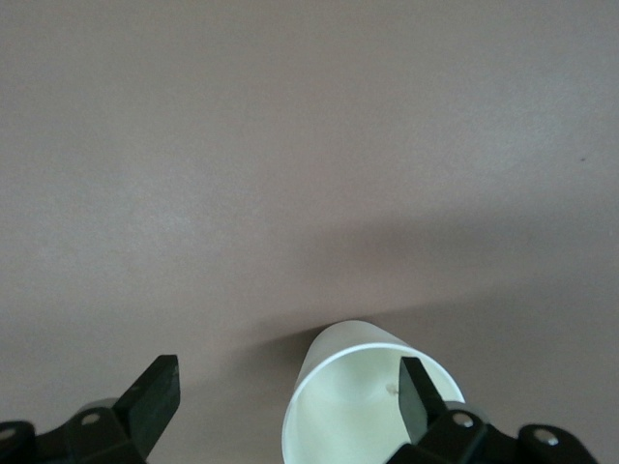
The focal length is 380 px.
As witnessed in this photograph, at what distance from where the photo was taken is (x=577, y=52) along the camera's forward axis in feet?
0.761

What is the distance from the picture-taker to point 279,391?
0.234m

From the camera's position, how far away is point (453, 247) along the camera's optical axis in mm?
233

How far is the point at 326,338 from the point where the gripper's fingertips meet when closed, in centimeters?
4.3

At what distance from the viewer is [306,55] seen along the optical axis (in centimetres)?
22.9

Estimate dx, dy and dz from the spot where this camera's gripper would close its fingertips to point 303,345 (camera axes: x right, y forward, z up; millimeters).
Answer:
(5, 69, -6)

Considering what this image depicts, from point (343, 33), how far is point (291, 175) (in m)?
0.093

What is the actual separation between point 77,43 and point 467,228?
0.266m

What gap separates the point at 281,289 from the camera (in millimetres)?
232

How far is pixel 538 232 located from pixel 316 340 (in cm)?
15.4

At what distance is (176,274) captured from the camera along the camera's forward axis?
0.231 metres

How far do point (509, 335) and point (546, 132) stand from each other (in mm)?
130

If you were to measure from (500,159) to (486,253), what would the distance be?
0.059 meters

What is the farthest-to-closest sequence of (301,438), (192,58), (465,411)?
(192,58) > (301,438) > (465,411)

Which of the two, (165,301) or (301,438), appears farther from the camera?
(165,301)

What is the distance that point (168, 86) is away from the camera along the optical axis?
0.229 meters

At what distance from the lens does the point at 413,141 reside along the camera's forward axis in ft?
0.759

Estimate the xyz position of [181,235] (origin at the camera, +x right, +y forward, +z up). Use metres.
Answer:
(-0.081, 0.231, 0.000)

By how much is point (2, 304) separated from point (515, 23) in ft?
1.193

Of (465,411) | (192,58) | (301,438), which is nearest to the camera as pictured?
(465,411)

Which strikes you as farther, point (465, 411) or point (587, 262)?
point (587, 262)

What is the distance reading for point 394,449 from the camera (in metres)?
0.197

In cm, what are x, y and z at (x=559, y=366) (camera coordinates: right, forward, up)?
(15.7, 23.6, -8.3)

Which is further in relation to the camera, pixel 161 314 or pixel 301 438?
pixel 161 314

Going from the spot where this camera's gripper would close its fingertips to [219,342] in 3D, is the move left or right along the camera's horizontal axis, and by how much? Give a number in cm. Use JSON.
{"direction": "left", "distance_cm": 4.8}

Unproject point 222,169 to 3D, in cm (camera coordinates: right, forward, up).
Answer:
(-5.5, 23.0, 4.1)

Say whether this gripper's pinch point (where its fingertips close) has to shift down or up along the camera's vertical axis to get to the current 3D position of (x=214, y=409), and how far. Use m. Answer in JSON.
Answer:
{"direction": "down", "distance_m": 0.046}
